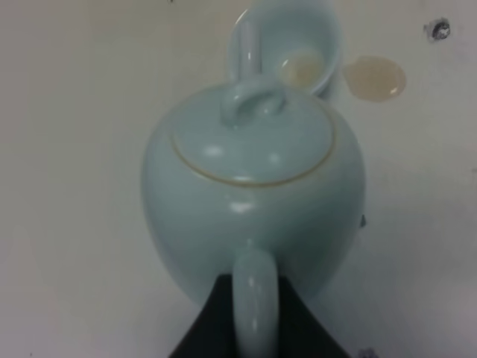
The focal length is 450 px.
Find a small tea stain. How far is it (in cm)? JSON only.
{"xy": [375, 78], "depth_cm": 23.5}
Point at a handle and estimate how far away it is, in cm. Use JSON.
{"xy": [262, 316], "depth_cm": 9.1}
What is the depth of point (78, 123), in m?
0.311
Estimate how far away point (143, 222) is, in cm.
27.7
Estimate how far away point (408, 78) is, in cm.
22.9
